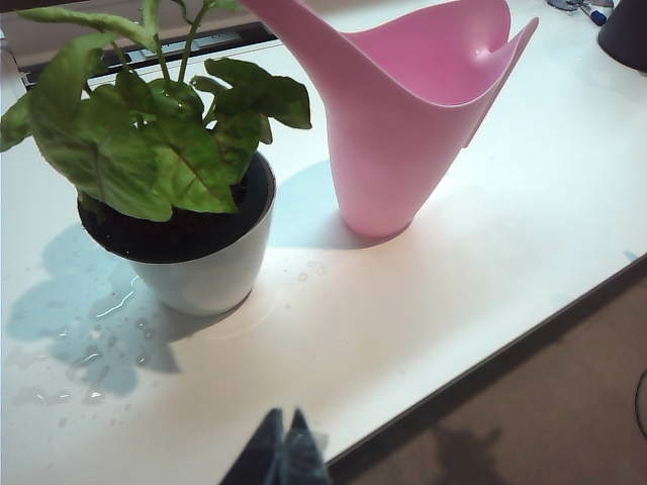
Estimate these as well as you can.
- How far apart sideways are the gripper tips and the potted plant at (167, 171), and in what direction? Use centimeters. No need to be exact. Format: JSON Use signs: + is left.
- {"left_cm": 8}
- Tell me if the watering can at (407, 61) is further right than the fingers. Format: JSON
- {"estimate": true}
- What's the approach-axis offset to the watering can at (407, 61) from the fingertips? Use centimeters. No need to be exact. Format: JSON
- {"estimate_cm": 35}
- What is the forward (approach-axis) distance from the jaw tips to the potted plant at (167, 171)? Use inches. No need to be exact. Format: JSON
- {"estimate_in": 6}
